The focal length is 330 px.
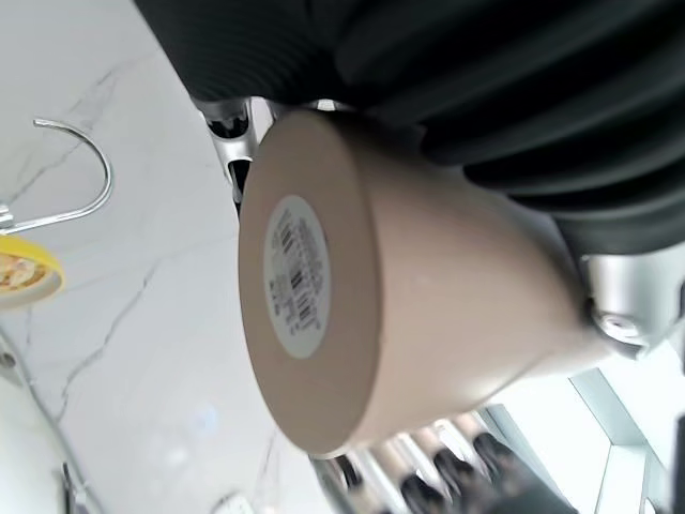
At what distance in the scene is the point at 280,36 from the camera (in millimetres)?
63

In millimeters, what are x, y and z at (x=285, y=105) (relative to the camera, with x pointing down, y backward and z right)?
(-42, -83, -16)

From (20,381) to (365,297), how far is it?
710 millimetres

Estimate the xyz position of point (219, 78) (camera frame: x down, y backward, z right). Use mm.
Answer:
(-45, -78, -30)

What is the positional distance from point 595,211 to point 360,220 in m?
0.043

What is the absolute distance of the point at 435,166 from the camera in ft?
0.239

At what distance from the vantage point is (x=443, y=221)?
0.070m

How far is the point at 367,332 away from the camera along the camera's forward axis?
0.213ft

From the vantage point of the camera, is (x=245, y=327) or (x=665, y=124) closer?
(x=665, y=124)

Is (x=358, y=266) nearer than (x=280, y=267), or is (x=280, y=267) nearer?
(x=358, y=266)

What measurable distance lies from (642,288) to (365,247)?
0.064 meters

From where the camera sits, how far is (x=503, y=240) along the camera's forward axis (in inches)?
2.99

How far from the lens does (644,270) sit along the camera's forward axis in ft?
0.234

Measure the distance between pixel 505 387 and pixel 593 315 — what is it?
0.030 metres

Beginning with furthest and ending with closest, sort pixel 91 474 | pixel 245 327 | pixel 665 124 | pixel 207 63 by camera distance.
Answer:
pixel 91 474
pixel 245 327
pixel 207 63
pixel 665 124

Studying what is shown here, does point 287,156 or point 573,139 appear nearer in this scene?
point 573,139

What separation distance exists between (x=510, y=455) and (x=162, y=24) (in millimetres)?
200

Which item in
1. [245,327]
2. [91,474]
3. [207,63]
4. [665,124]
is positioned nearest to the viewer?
[665,124]

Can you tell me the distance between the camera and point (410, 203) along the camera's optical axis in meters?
0.067

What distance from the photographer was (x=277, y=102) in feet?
0.275

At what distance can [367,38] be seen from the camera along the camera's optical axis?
53mm

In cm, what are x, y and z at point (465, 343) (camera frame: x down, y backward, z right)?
(1.5, -7.4, 2.6)

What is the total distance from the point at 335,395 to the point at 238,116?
0.092m
